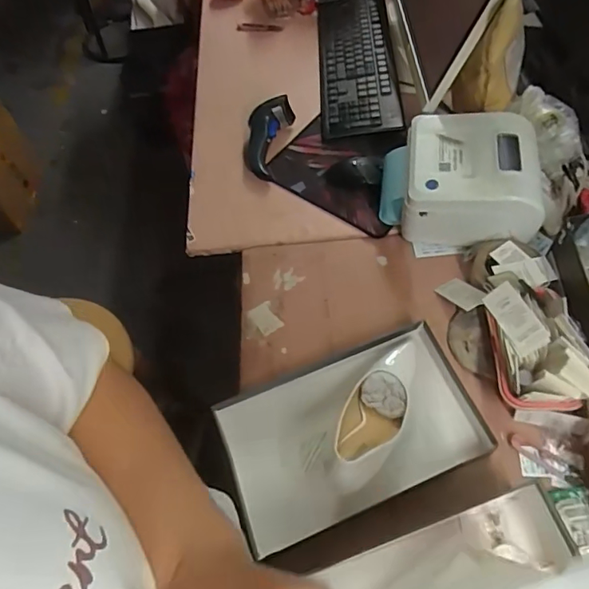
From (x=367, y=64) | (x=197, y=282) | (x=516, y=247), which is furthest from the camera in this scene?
(x=197, y=282)

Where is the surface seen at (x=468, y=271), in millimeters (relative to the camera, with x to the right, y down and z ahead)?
(261, -35, 749)

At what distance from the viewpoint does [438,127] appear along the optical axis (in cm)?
74.2

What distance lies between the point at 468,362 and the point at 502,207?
0.217 metres

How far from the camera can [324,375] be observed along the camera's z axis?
26.94 inches

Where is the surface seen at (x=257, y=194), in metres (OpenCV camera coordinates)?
(-0.064, -0.174, 0.870)

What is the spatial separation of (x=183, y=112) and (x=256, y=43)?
543 mm

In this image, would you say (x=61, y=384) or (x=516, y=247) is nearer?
(x=61, y=384)

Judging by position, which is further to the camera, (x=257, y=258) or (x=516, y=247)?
(x=257, y=258)

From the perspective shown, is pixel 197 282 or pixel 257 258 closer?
pixel 257 258

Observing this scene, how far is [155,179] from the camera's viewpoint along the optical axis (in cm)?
168.1

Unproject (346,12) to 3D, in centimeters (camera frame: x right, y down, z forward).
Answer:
(11.5, -62.4, 107.0)

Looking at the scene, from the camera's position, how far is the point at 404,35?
94.4cm

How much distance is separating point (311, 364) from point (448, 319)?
21.2cm

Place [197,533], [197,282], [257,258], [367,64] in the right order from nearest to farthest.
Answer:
[197,533] → [257,258] → [367,64] → [197,282]

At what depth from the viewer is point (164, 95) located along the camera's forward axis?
1.582 meters

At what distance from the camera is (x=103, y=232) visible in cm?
170.9

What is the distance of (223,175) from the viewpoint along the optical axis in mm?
905

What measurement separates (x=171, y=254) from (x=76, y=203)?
39.3 centimetres

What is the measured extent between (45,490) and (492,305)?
564 mm

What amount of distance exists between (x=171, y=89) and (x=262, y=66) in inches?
22.62

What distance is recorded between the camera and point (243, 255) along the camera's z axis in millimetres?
815

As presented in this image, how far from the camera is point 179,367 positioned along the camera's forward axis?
154.1 centimetres
